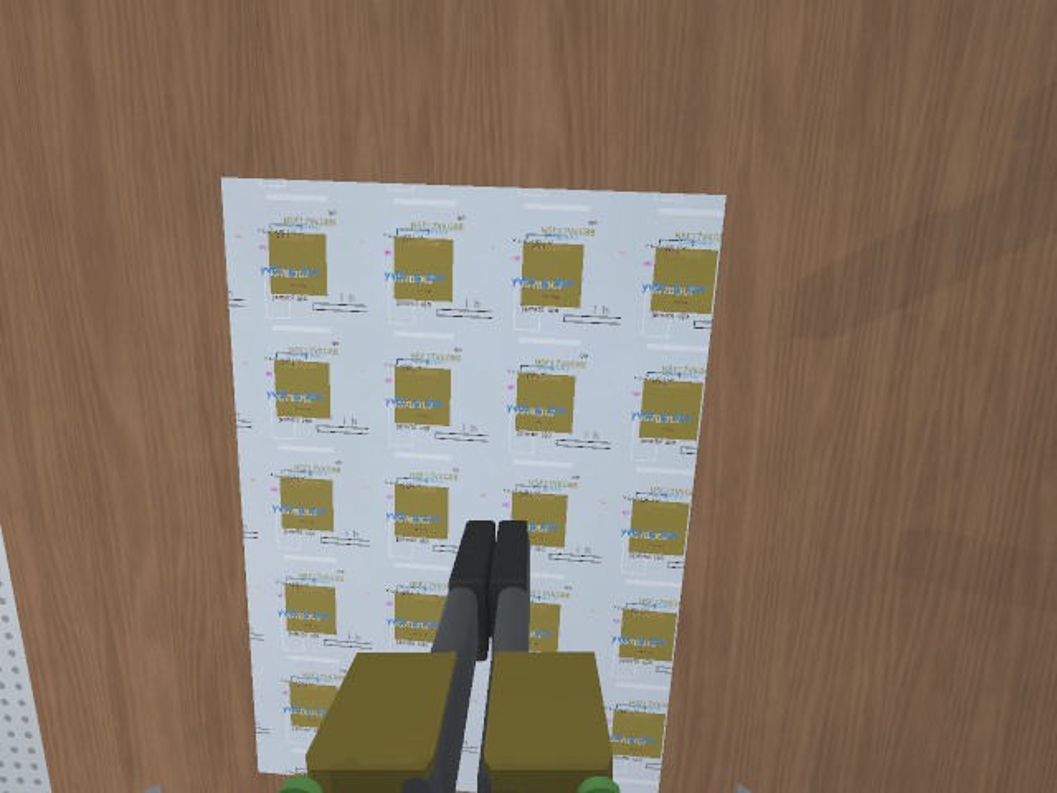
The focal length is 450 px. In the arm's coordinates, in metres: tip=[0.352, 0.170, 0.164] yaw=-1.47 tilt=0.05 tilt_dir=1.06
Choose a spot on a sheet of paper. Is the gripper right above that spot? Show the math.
Sheet of paper: pixel (456, 415)
Where the gripper would land: (519, 459)
Gap right in the image ≈ -0.028 m
Gap up in the image ≈ 0.021 m
Image right, in the arm's axes = (cos(yaw), sin(yaw)) = (cos(-1.47), sin(-1.47)) = (0.101, -0.995)
Image up, in the arm's axes = (-sin(yaw), cos(yaw)) = (0.995, 0.101)
Move = gap right × image right + gap up × image up = -0.028 × (0.101, -0.995) + 0.021 × (0.995, 0.101) = (0.018, 0.030) m
Target = tip + move = (0.352, 0.170) + (0.018, 0.030) = (0.370, 0.200) m
Distance to move = √(0.018² + 0.030²) = 0.035 m
Lined up (within 0.02 m)? 0.035 ≥ 0.02, so no
